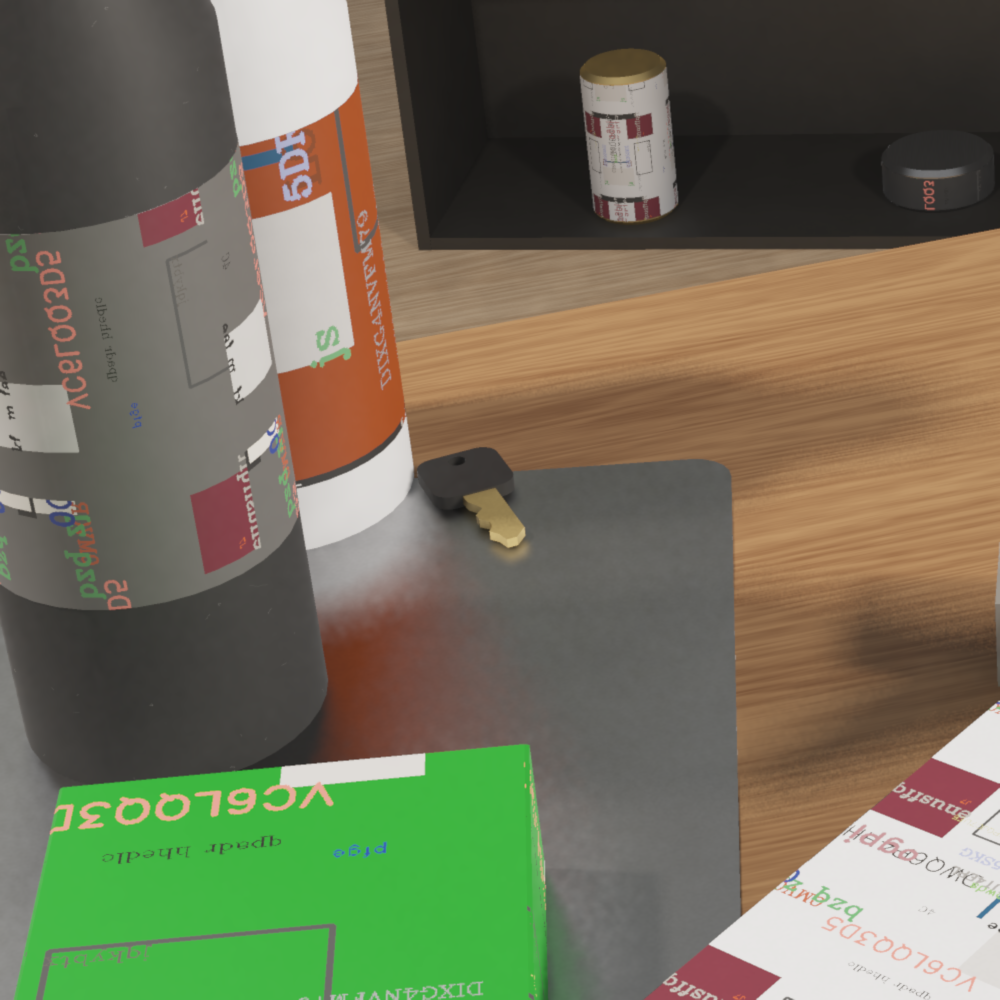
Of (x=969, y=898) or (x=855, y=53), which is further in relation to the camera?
(x=855, y=53)

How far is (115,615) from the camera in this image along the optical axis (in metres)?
0.536

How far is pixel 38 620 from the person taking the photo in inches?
21.39

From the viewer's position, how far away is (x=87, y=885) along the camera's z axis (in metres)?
0.485

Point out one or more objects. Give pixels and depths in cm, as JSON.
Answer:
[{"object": "key", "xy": [474, 489], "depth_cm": 63.5}]

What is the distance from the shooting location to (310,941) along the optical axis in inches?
18.32

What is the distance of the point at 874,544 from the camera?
60.4 centimetres

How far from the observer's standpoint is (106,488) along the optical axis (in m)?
0.523

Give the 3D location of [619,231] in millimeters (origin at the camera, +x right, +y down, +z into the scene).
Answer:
(92, -207, 2276)

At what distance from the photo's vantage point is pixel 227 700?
0.550m

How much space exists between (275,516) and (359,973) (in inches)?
4.54

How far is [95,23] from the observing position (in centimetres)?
48.8

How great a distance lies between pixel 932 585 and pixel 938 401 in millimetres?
77

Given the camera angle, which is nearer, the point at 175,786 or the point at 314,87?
the point at 175,786

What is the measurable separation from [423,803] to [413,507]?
0.497ft

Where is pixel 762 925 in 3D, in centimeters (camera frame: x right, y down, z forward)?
(4.0, 6.4, 44.6)

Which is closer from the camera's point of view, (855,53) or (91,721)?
(91,721)

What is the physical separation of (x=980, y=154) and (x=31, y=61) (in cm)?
181.8
